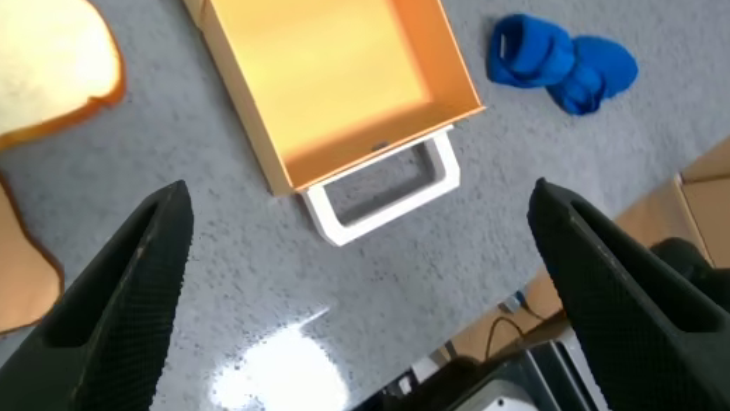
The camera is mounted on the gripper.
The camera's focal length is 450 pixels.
**Question:** Compared with the drawer near (334, 66), is pixel (621, 303) closer to the camera? Return a boolean.
**Answer:** true

**Question:** Compared with pixel (560, 41), is pixel (629, 284) closer to the camera? Return a boolean.
**Answer:** true

**Question:** Compared with pixel (124, 334), is pixel (576, 392) closer to the camera? Return a boolean.
**Answer:** false

**Question:** Compared with pixel (222, 215), is pixel (611, 16) closer to the camera? Return a boolean.
**Answer:** false

**Question:** Next, the distance between the drawer near (334, 66) and pixel (222, 215). Measure in millimetres. Tell me briefly.
**Answer:** 171 mm

**Question:** How far is pixel (124, 334) from pixel (560, 41)? Measure in millimetres. Tell me briefly.
**Answer:** Roughly 507 mm.

